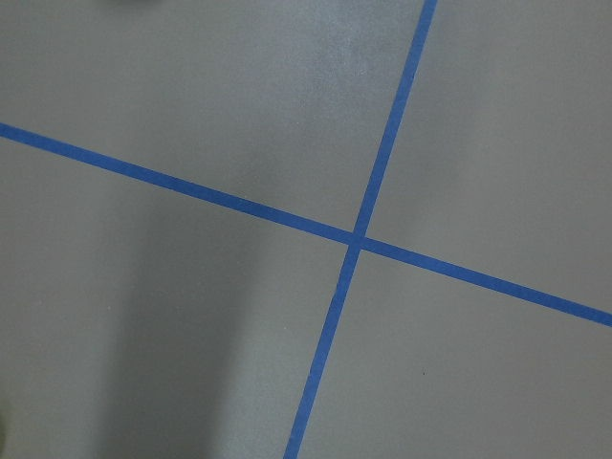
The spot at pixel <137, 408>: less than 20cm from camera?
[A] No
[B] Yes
[A] No
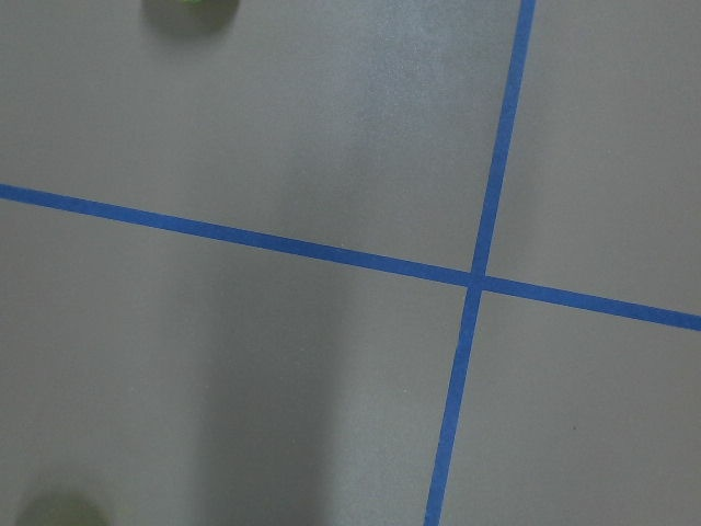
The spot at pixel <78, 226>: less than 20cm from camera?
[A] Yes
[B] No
[B] No
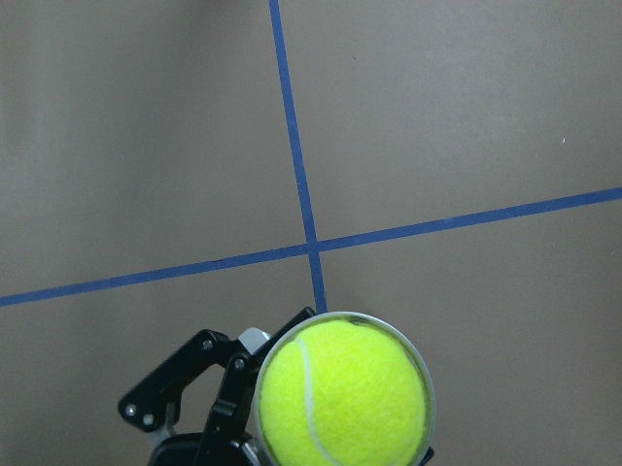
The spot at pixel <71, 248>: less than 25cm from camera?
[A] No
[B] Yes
[A] No
